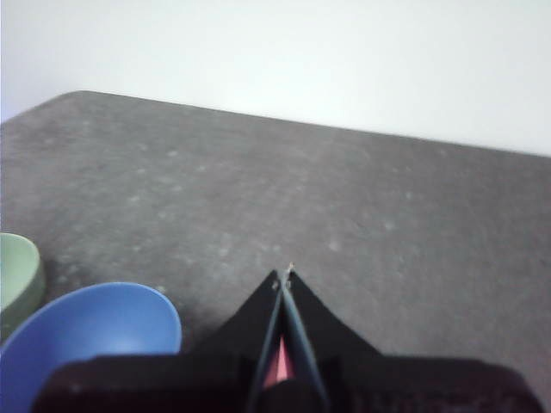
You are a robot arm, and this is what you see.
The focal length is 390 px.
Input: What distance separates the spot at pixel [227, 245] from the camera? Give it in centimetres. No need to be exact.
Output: The spot at pixel [227, 245] sits about 52 cm away.
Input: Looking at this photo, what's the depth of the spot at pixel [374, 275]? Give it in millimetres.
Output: 471 mm or so.
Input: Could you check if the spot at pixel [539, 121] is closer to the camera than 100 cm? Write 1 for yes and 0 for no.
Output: 1
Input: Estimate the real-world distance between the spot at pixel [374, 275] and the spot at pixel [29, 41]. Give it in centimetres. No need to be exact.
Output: Close to 100 cm.
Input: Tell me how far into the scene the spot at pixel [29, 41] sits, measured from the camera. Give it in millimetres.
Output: Looks like 952 mm.
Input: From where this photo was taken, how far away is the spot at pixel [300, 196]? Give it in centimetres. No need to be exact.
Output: Depth: 60 cm.
